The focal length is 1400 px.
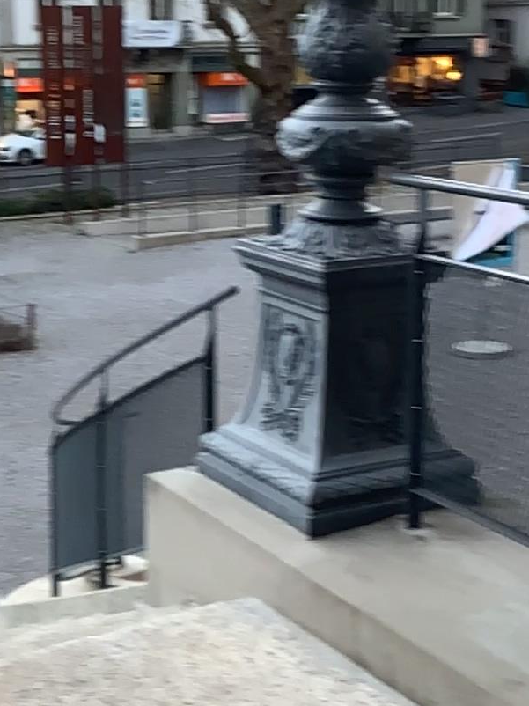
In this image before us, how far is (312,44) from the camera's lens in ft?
13.1

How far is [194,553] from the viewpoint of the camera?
4.21 meters

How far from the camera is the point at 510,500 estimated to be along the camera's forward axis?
369 centimetres

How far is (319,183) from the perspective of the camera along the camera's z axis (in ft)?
13.3

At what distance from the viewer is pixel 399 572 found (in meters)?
3.73

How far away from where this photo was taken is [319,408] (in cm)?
406

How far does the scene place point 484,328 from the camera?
3680mm

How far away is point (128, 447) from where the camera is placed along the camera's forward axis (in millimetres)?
4543

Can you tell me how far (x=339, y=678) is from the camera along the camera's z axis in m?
3.50
